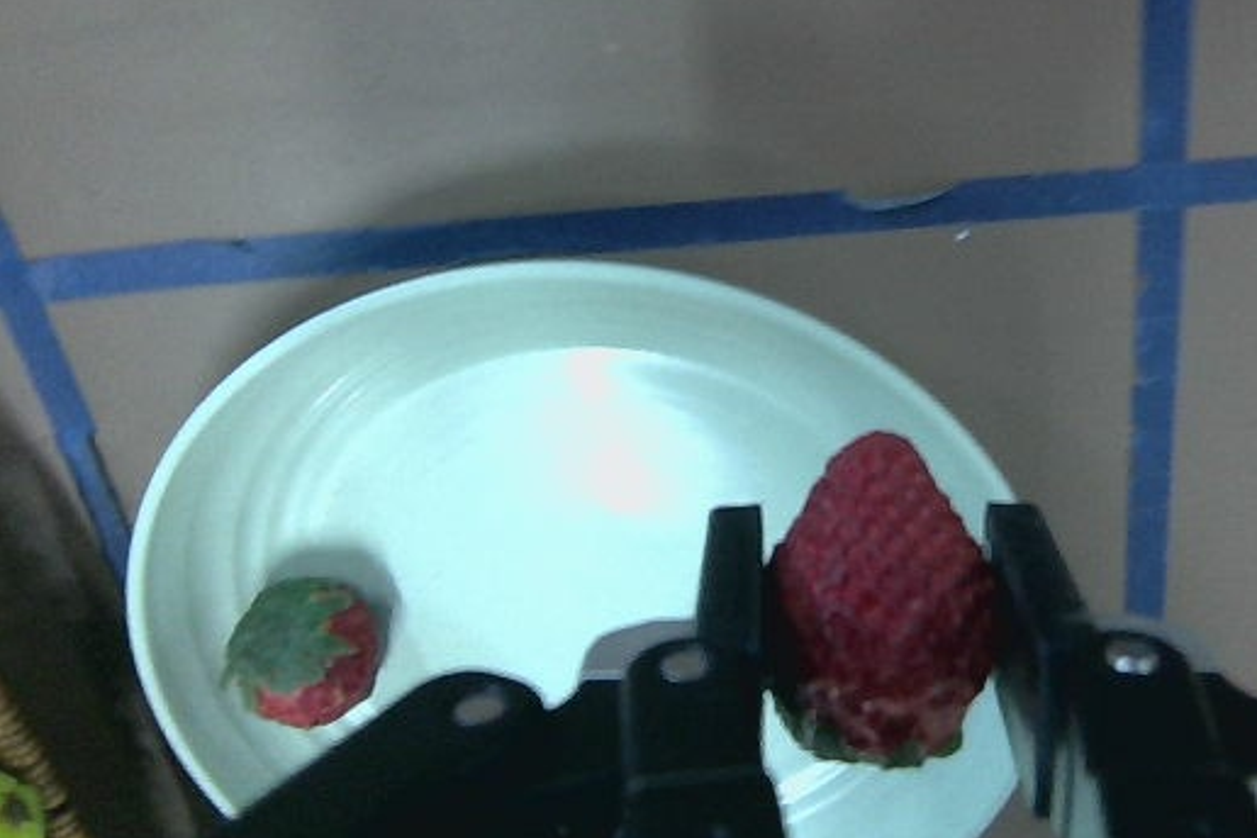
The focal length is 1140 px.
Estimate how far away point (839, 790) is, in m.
0.281
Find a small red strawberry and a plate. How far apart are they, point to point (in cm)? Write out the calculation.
Small red strawberry: at (303, 651), depth ≈ 24.5 cm
Plate: at (498, 444), depth ≈ 24.3 cm
Difference across the image ≈ 6.2 cm
Depth difference = 24.5 − 24.3 = 0.2 cm
Straight-line distance = √(difference across the image² + depth difference²) = √(6.2² + 0.2²) = 6.2 cm
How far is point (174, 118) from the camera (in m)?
0.221
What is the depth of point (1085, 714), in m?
0.103
